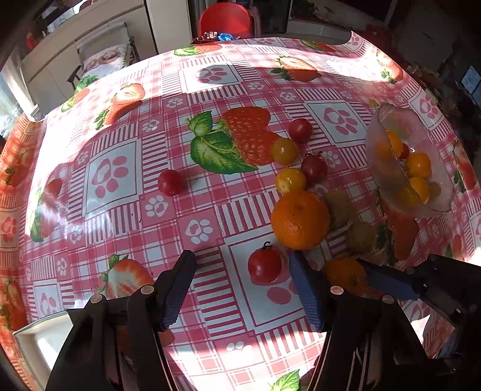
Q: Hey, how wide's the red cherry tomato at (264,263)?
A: Best guess: 2.3 centimetres.
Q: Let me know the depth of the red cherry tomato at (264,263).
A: 10.6 centimetres from the camera.
